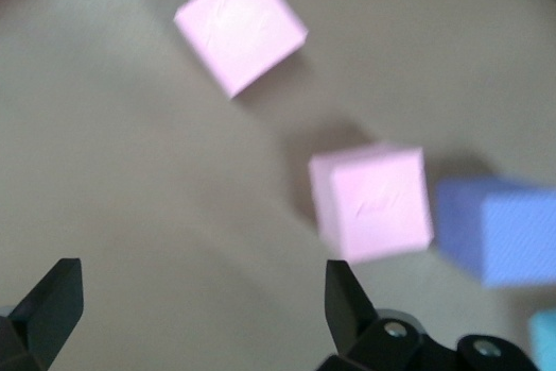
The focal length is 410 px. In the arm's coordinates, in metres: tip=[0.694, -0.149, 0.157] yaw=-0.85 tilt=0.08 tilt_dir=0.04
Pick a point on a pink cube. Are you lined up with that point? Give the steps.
Pink cube: pixel (370, 199)
Where the gripper would land: (206, 200)
Gap right in the picture ~ 0.108 m
Gap up in the picture ~ 0.010 m
Picture right, in the arm's axes = (cos(yaw), sin(yaw)) = (cos(-0.85), sin(-0.85)) = (0.660, -0.751)
Picture up, in the arm's axes = (-sin(yaw), cos(yaw)) = (0.751, 0.660)
Move = gap right * picture right + gap up * picture up = 0.108 * (0.660, -0.751) + 0.010 * (0.751, 0.660) = (0.079, -0.075) m
New position = tip + move = (0.694, -0.149) + (0.079, -0.075) = (0.773, -0.224) m
Length of the move = sqrt(0.079**2 + (-0.075)**2) = 0.109 m
Lined up (within 0.02 m)? 0.109 >= 0.02, so no
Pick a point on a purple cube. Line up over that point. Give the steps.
Purple cube: pixel (500, 228)
Where the gripper would land: (206, 200)
Gap right in the picture ~ 0.197 m
Gap up in the picture ~ -0.012 m
Picture right, in the arm's axes = (cos(yaw), sin(yaw)) = (cos(-0.85), sin(-0.85)) = (0.660, -0.751)
Picture up, in the arm's axes = (-sin(yaw), cos(yaw)) = (0.751, 0.660)
Move = gap right * picture right + gap up * picture up = 0.197 * (0.660, -0.751) + (-0.012) * (0.751, 0.660) = (0.121, -0.156) m
New position = tip + move = (0.694, -0.149) + (0.121, -0.156) = (0.815, -0.305) m
Length of the move = sqrt(0.121**2 + (-0.156)**2) = 0.197 m
Already lined up (within 0.02 m)? 0.197 >= 0.02, so no
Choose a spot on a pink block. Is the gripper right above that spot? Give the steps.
Pink block: pixel (239, 26)
Where the gripper would land: (206, 200)
Gap right in the picture ~ 0.023 m
Gap up in the picture ~ 0.122 m
Picture right, in the arm's axes = (cos(yaw), sin(yaw)) = (cos(-0.85), sin(-0.85)) = (0.660, -0.751)
Picture up, in the arm's axes = (-sin(yaw), cos(yaw)) = (0.751, 0.660)
Move = gap right * picture right + gap up * picture up = 0.023 * (0.660, -0.751) + 0.122 * (0.751, 0.660) = (0.107, 0.063) m
New position = tip + move = (0.694, -0.149) + (0.107, 0.063) = (0.801, -0.086) m
Length of the move = sqrt(0.107**2 + 0.063**2) = 0.124 m
Lined up (within 0.02 m)? 0.124 >= 0.02, so no
